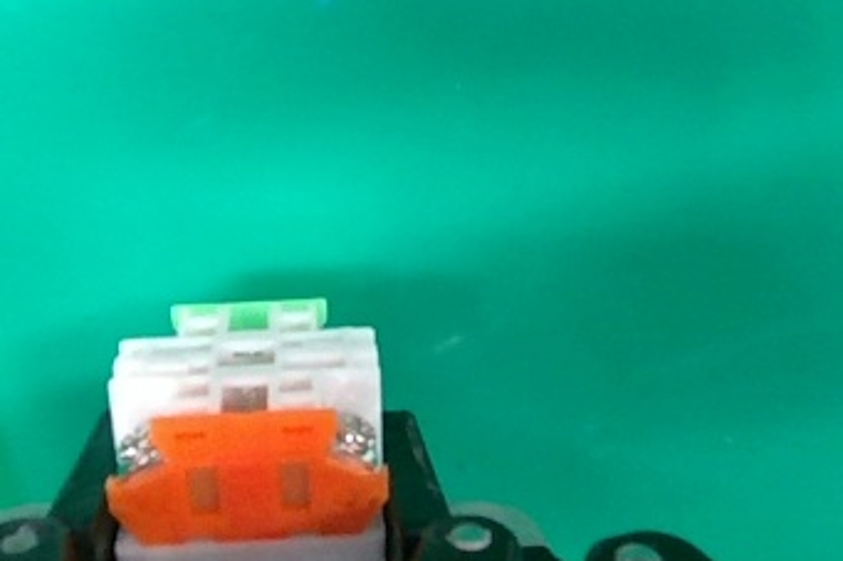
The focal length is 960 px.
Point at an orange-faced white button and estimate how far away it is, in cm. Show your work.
Position in the image: (248, 463)
Edges: (114, 512), (381, 512)
Size in the image = 381 - 114 = 267 px
Real size ≈ 3.4 cm
Depth = focal length × real size / size in the image = 960 × 3.4 / 267 = 12.2 cm
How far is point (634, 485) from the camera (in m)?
0.18
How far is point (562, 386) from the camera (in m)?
0.17
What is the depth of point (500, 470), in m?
0.18
